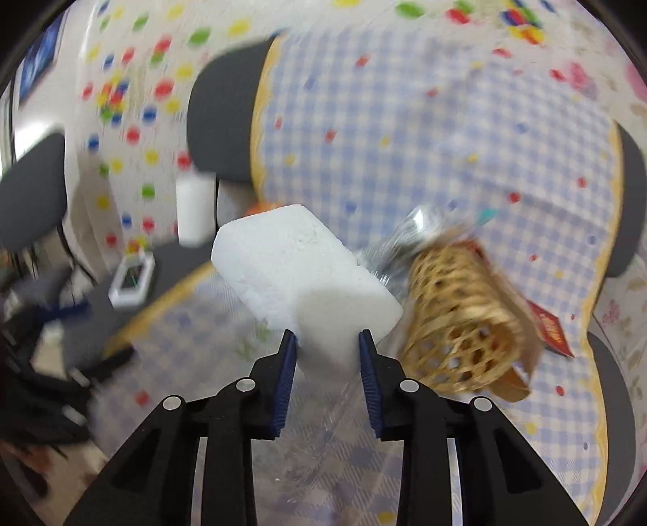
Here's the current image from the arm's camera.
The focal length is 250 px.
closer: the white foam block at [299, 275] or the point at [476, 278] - The white foam block at [299, 275].
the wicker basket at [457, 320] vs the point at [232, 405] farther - The wicker basket at [457, 320].
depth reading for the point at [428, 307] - 165 mm.
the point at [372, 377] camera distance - 88 mm.
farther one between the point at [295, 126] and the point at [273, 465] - The point at [295, 126].
